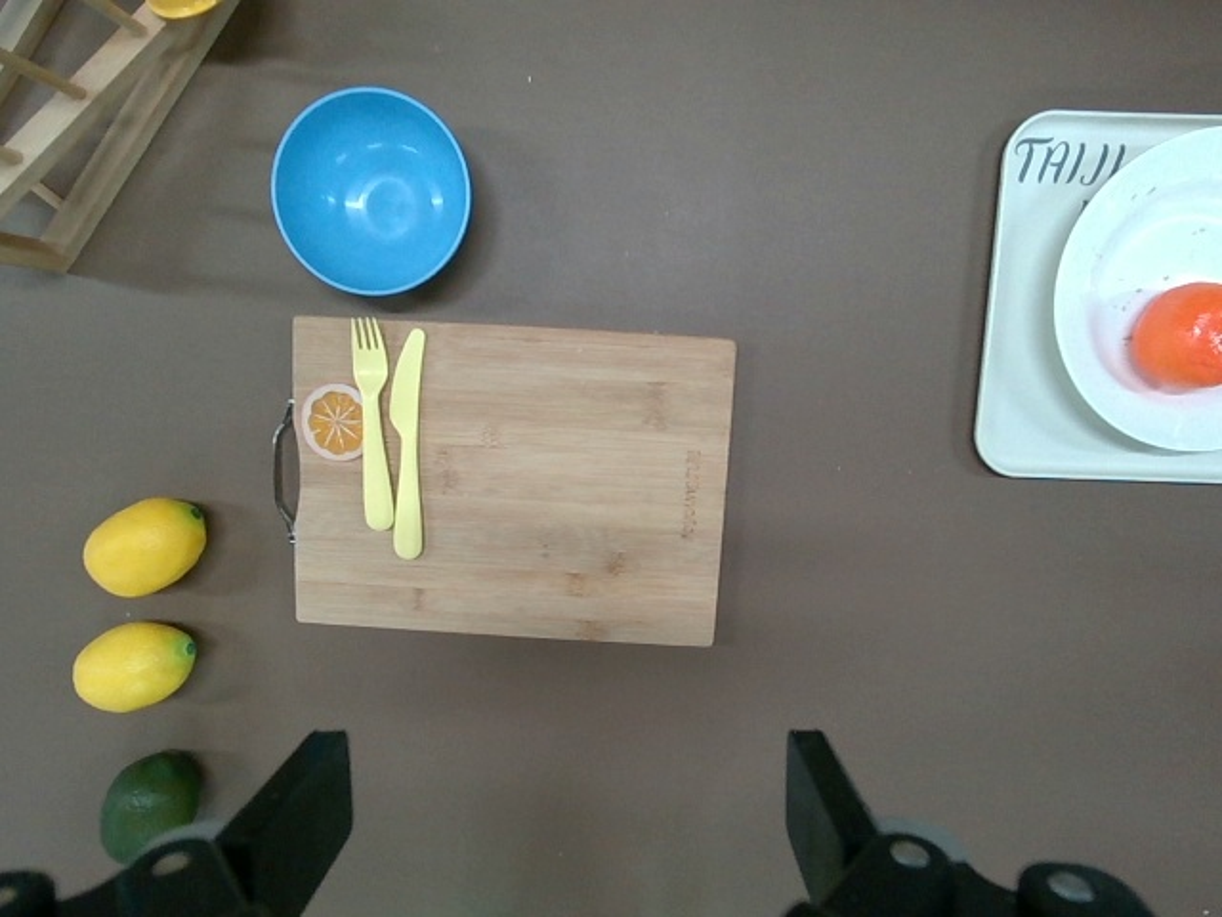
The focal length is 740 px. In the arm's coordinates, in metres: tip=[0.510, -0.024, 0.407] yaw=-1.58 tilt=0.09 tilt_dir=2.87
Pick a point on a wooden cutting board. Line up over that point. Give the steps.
Wooden cutting board: pixel (575, 447)
Going straight down, the gripper lands at: (616, 456)
Offset right in the image ≈ -0.030 m
Offset up in the image ≈ 0.007 m
Image right, in the arm's axes = (cos(yaw), sin(yaw)) = (cos(-1.58), sin(-1.58)) = (-0.009, -1.000)
Image up, in the arm's axes = (-sin(yaw), cos(yaw)) = (1.000, -0.009)
Move = offset right × image right + offset up × image up = -0.030 × (-0.009, -1.000) + 0.007 × (1.000, -0.009) = (0.007, 0.030) m
Goal = tip + move = (0.510, -0.024) + (0.007, 0.030) = (0.517, 0.006) m
Distance to move = √(0.007² + 0.030²) = 0.031 m
Already lined up (within 0.02 m)? 0.031 ≥ 0.02, so no
